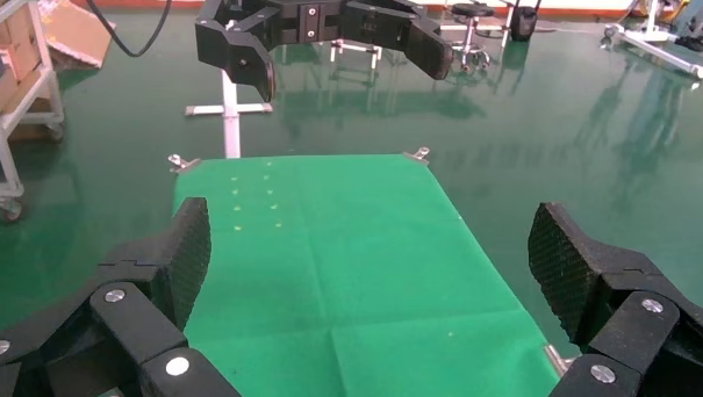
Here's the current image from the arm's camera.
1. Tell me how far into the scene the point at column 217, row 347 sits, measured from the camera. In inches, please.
30.0 inches
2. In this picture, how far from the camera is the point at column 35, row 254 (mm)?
1468 millimetres
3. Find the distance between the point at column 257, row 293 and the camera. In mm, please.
862 millimetres
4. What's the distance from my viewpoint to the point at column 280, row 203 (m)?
1.079 metres
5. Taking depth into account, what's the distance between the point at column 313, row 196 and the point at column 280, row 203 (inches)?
2.9 inches
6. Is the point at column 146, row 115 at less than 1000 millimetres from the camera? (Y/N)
N
